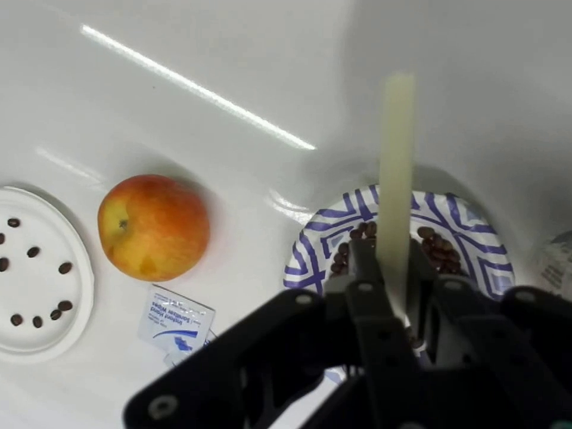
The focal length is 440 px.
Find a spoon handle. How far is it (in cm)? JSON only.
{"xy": [397, 161], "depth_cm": 15.6}
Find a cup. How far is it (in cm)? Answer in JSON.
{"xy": [569, 265], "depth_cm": 23.4}
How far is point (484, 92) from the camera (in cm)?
29.6
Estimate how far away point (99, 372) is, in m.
0.387
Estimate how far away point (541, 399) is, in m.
0.076
